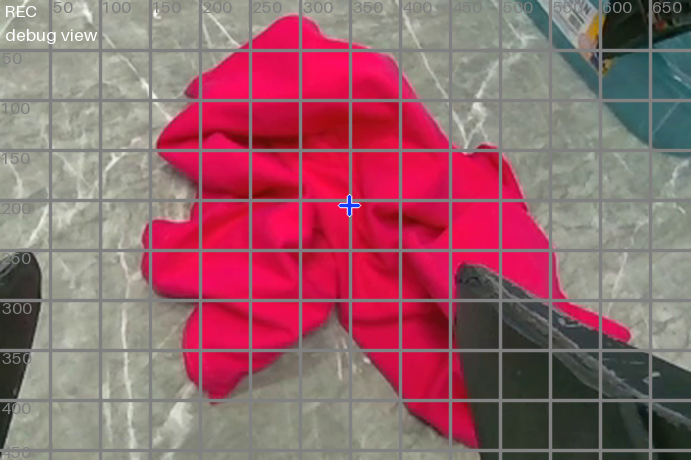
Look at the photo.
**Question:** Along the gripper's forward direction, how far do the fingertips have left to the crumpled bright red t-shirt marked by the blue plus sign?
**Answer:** 20.8cm along the approach axis.

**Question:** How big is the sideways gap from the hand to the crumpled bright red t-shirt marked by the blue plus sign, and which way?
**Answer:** Looks like 5.3cm to the right.

